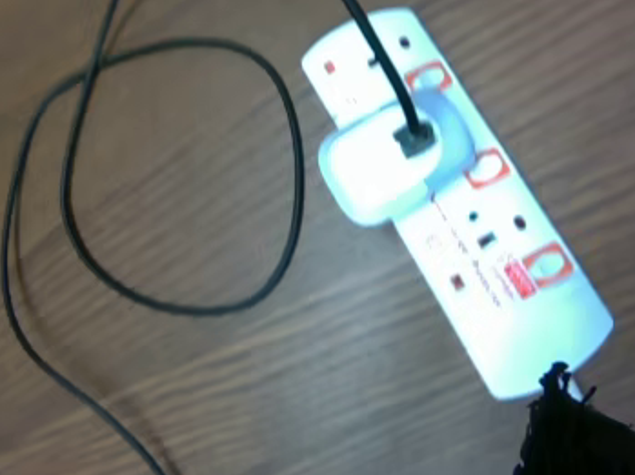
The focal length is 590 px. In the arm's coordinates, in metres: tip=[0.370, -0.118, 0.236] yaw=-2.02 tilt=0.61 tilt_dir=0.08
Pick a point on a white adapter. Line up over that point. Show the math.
White adapter: pixel (383, 181)
Spot straight below the gripper: (394, 307)
Error right in the picture: about 0.001 m
Error up in the picture: about 0.063 m
Picture right, in the arm's axes = (cos(yaw), sin(yaw)) = (cos(-2.02), sin(-2.02)) = (-0.434, -0.901)
Picture up, in the arm's axes = (-sin(yaw), cos(yaw)) = (0.901, -0.434)
Move = error right * picture right + error up * picture up = 0.001 * (-0.434, -0.901) + 0.063 * (0.901, -0.434) = (0.056, -0.028) m
Goal = tip + move = (0.370, -0.118) + (0.056, -0.028) = (0.426, -0.146) m
Length of the move = sqrt(0.056^2 + (-0.028)^2) = 0.063 m
Already lined up (within 0.02 m)? 0.063 >= 0.02, so no
